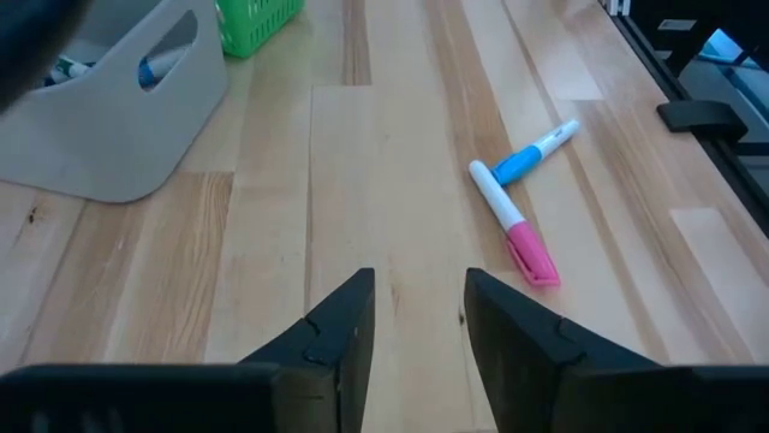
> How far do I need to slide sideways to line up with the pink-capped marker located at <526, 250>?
0.063 metres right
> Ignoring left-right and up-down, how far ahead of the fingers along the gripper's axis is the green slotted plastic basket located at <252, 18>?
0.212 metres
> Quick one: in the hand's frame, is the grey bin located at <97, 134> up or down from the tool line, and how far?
0.032 metres up
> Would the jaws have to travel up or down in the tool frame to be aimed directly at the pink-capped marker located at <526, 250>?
down
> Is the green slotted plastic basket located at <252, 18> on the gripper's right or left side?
left
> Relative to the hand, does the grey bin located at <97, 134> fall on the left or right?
left
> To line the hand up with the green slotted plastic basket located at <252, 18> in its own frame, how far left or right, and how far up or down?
0.107 metres left; 0.097 metres up
